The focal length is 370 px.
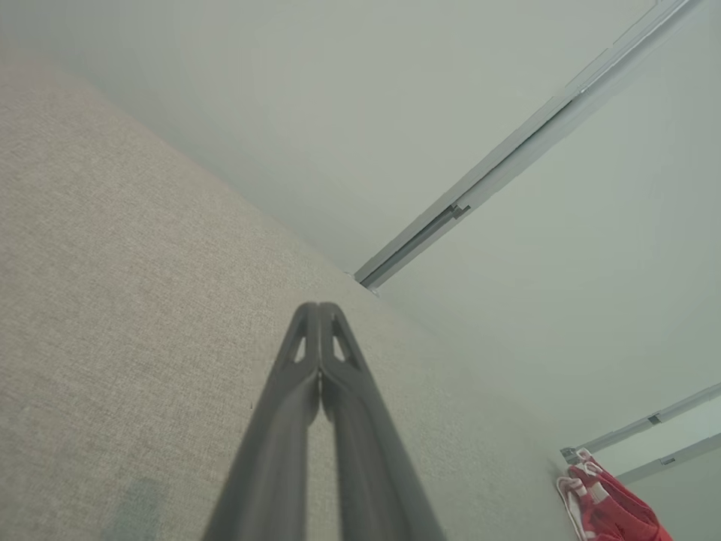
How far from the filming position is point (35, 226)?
7.20 inches

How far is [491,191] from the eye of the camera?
0.752m

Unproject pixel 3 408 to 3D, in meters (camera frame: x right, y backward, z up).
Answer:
(-0.139, -0.124, -0.054)

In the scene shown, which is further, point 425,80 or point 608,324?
point 608,324

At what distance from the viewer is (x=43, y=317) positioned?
15.6 centimetres

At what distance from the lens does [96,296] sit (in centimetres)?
18.3

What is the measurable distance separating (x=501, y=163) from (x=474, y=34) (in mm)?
229

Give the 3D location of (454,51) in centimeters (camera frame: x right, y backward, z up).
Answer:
(14.6, -60.7, 34.5)

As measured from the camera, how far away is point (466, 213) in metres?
0.769

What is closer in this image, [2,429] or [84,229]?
[2,429]

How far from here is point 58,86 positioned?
286 millimetres

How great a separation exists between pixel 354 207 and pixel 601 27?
487mm

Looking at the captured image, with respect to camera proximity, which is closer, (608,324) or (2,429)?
(2,429)

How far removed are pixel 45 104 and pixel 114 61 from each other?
360 mm

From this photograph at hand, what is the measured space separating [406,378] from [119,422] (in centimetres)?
27.4

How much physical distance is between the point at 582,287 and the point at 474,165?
1.359ft

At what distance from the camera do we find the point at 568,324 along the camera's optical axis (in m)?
0.940

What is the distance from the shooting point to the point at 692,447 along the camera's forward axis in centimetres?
118.9

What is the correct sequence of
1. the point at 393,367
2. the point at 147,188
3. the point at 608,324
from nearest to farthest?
1. the point at 147,188
2. the point at 393,367
3. the point at 608,324

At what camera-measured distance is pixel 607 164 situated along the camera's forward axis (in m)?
0.744

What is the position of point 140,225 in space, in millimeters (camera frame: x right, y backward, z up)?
(-152, -241, 32)

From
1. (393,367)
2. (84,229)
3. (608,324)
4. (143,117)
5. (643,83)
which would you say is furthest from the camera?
(608,324)

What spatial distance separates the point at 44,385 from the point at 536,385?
1.136m
